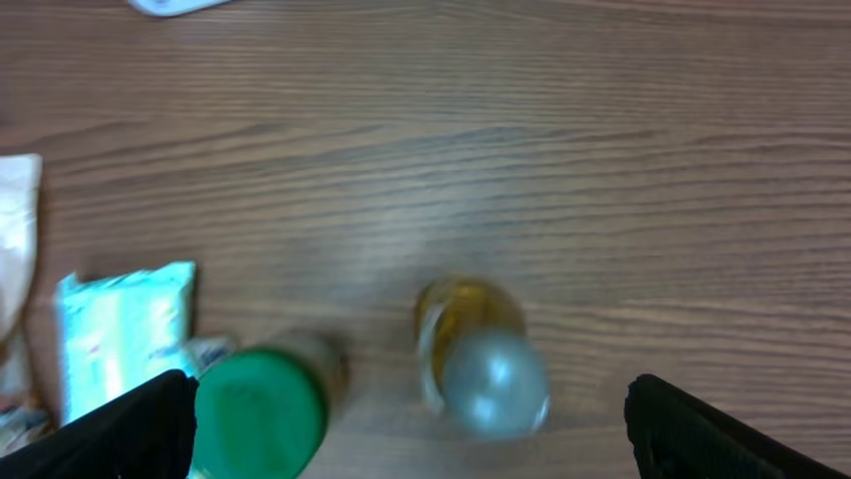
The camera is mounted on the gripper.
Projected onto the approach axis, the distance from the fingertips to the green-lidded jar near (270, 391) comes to 8 centimetres.
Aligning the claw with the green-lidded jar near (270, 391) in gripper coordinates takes 7 centimetres to the left and 8 centimetres down.
